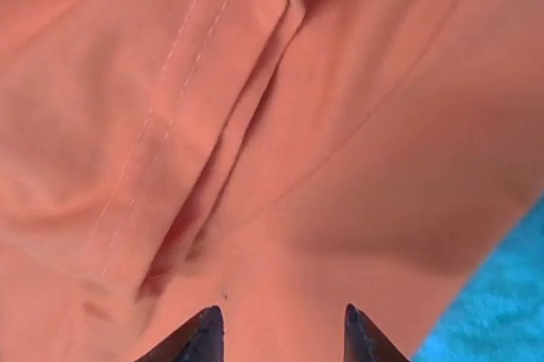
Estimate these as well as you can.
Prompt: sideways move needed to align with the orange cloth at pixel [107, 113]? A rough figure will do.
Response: 0.05 meters to the left

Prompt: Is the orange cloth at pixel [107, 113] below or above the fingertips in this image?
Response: above

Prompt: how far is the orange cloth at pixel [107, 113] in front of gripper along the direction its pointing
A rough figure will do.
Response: around 0.04 meters

